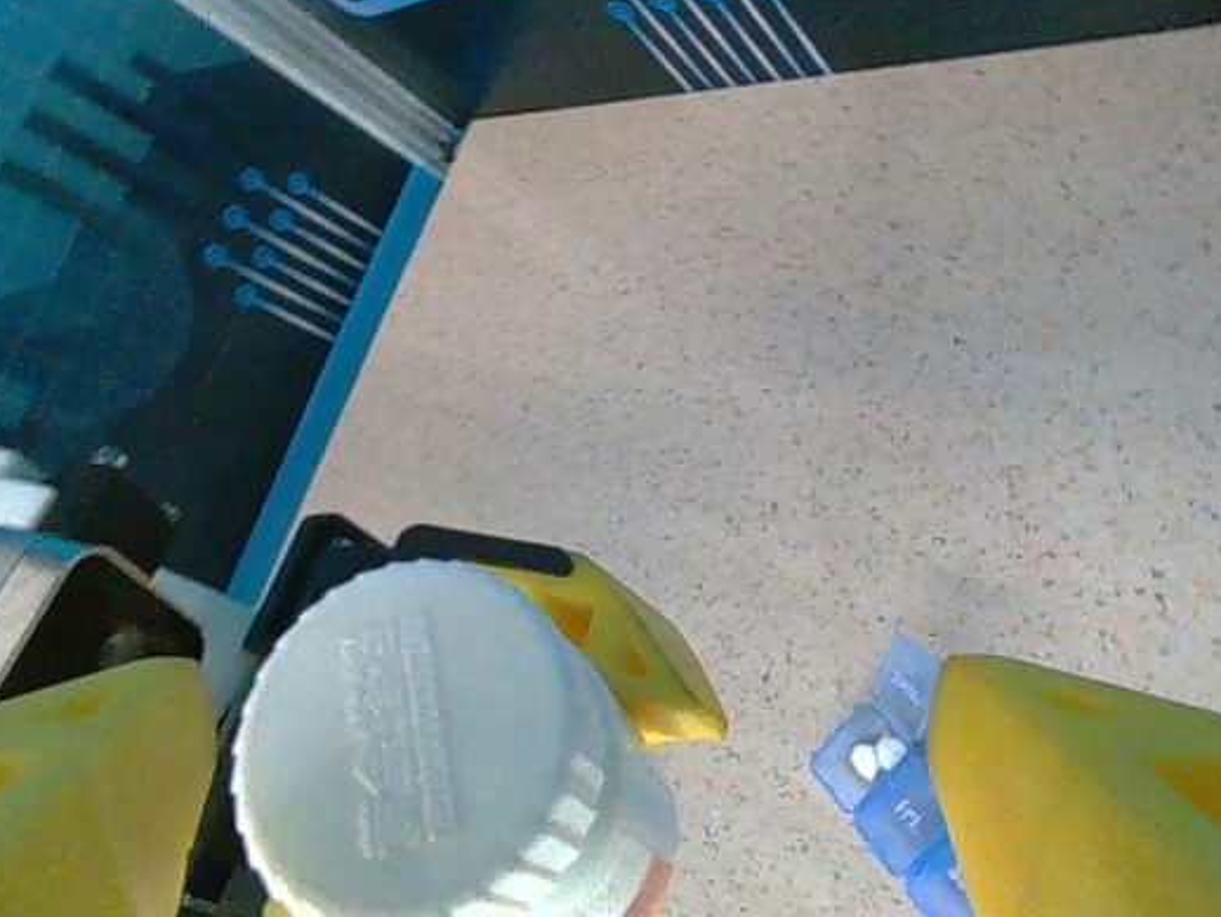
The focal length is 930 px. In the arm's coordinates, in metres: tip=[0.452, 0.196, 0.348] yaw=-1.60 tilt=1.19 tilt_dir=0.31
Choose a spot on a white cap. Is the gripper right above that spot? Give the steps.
White cap: pixel (423, 741)
Where the gripper would land: (602, 713)
Offset right in the picture ≈ -0.018 m
Offset up in the picture ≈ -0.003 m
Picture right, in the arm's axes = (cos(yaw), sin(yaw)) = (cos(-1.60), sin(-1.60)) = (-0.029, -1.000)
Picture up, in the arm's axes = (-sin(yaw), cos(yaw)) = (1.000, -0.029)
Move = offset right × picture right + offset up × picture up = -0.018 × (-0.029, -1.000) + (-0.003) × (1.000, -0.029) = (-0.002, 0.018) m
New position = tip + move = (0.452, 0.196) + (-0.002, 0.018) = (0.450, 0.214) m
Length of the move = √((-0.002)² + 0.018²) = 0.018 m
Lined up (within 0.02 m)? 0.018 < 0.02, so yes
